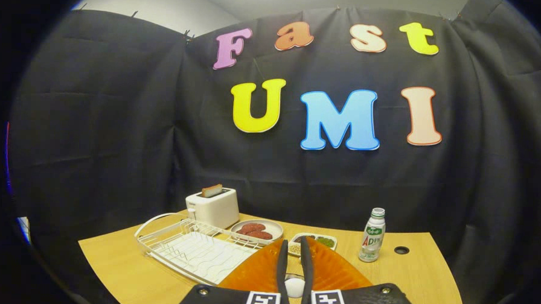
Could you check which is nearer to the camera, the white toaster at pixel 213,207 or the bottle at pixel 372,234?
The bottle
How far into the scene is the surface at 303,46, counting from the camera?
0.872 m
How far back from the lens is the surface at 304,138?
0.872 m
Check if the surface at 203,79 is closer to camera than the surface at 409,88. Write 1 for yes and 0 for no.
0
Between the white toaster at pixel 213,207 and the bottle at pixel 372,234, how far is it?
0.548 m
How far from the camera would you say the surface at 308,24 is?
0.858 m
